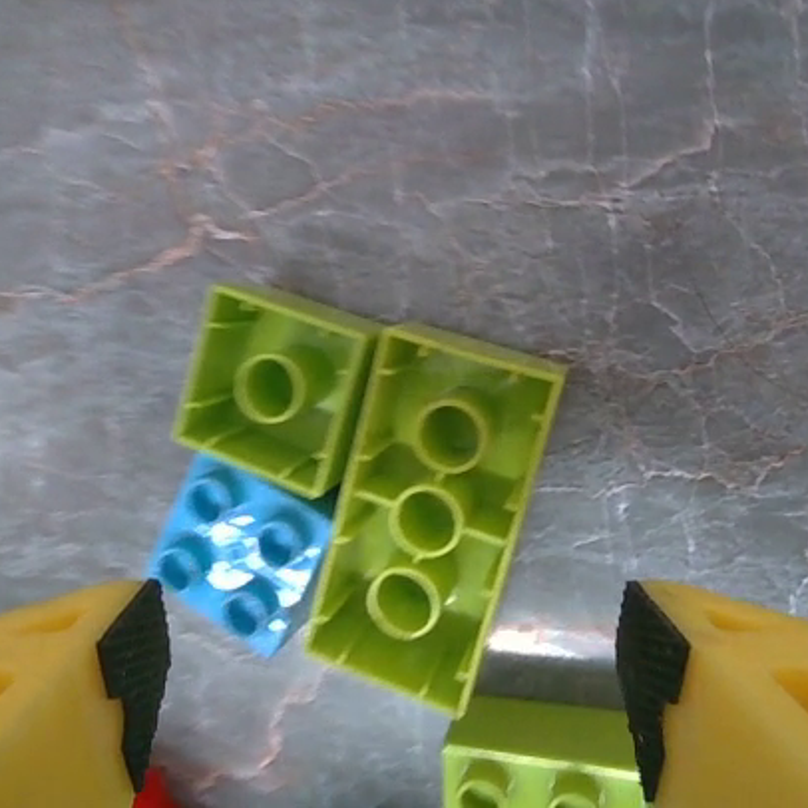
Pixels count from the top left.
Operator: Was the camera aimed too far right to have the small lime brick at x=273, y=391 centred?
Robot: Yes.
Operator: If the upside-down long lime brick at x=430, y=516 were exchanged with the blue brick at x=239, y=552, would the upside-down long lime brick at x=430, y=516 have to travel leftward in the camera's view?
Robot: Yes.
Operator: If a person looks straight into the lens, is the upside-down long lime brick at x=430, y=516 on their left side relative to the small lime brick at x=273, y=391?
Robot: Yes.
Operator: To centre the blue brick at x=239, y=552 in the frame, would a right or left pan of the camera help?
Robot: Left.
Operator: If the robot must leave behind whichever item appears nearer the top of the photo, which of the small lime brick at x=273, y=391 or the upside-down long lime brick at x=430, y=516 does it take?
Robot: The upside-down long lime brick.
